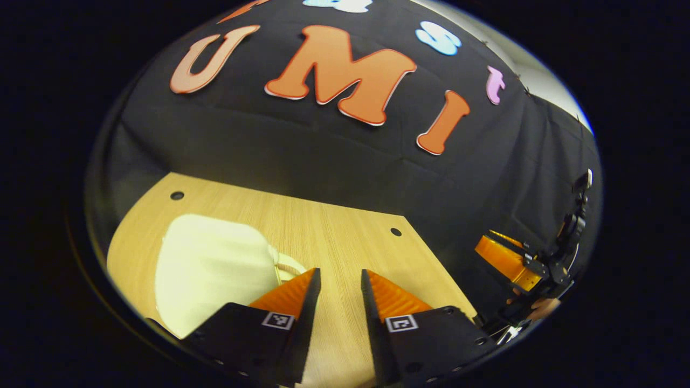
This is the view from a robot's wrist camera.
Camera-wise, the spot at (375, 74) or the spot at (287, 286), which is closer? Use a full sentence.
Between the spot at (375, 74) and the spot at (287, 286), the one that comes first in depth is the spot at (287, 286).
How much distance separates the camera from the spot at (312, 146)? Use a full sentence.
The range from the camera to the spot at (312, 146) is 19.9in.
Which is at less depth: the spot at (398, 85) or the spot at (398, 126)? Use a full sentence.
Between the spot at (398, 85) and the spot at (398, 126), the lens is nearest to the spot at (398, 85).
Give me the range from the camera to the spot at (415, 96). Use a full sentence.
In this image, the depth of the spot at (415, 96) is roughly 16.1in.
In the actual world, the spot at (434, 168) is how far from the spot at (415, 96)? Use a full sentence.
The straight-line distance between the spot at (434, 168) and the spot at (415, 96) is 12.7in.
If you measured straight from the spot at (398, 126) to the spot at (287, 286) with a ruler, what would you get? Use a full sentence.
distance from the spot at (398, 126) to the spot at (287, 286) is roughly 21.2in
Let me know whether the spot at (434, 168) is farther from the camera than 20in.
yep
